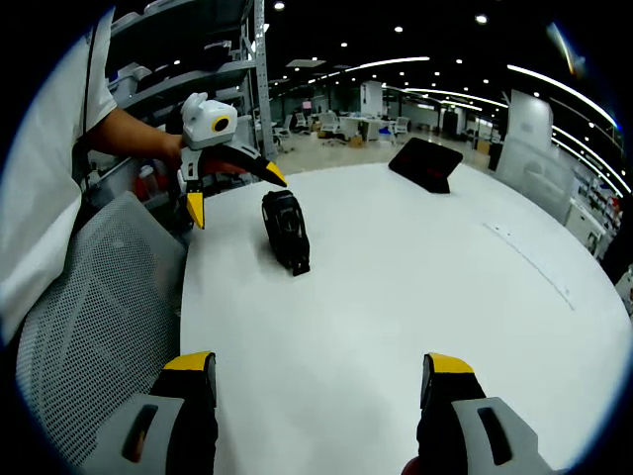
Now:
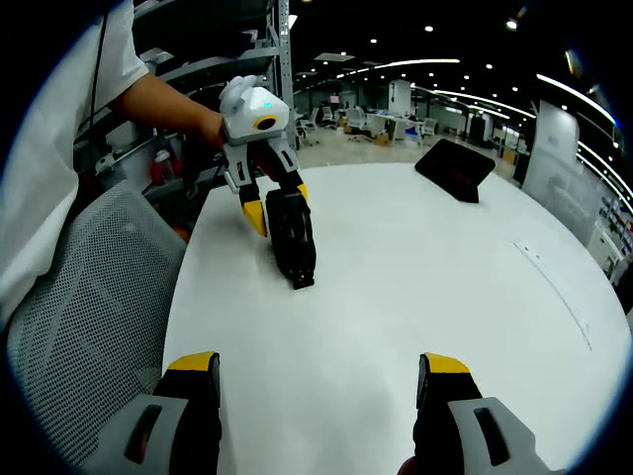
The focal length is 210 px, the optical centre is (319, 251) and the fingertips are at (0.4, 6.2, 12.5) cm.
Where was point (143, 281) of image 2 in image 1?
[149, 288]
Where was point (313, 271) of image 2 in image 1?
[308, 260]
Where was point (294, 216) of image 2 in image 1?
[289, 213]
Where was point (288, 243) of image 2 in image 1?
[285, 239]
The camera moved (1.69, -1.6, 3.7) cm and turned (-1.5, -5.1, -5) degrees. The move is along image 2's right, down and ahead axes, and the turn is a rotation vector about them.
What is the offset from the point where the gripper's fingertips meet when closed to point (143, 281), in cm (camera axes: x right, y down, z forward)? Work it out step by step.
In image 1: (149, 288)
Lens distortion: too large to triangulate
Estimated depth ≈ 20.8 cm
Right of the camera ≈ -23.7 cm
Down from the camera ≈ 4.1 cm
Offset = (right, down, depth) - fingertips = (-23.7, 4.1, 20.8) - (0.4, 6.2, 12.5) = (-24.1, -2.1, 8.3) cm
Is that point where the fingertips would close? no
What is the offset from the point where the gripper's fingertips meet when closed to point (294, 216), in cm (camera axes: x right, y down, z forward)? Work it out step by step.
In image 1: (289, 213)
Lens distortion: small
Without the rotation = (289, 213) rotated by (1.5, 5.1, 5) degrees = (311, 206)
Shift in x = 311 - 294 = 17 px
Pixels from centre = 311 - 319 = -8 px
Depth = (focal length · move right - pixels from centre · move ahead) / shift = (210 · 1.69 - (-8) · 3.7) / 17 = (354.9 - (-29.6)) / 17 = 384.5 / 17 = 22.6 cm
Right of the camera = (x - centre x) · depth / focal length = (294 - 319) · 22.6 / 210 = -2.7 cm
Down from the camera = (y - centre y) · depth / focal length = (216 - 251) · 22.6 / 210 = -3.8 cm
Offset = (right, down, depth) - fingertips = (-2.7, -3.8, 22.6) - (0.4, 6.2, 12.5) = (-3.1, -10.0, 10.1) cm
Is that point where the fingertips would close? no
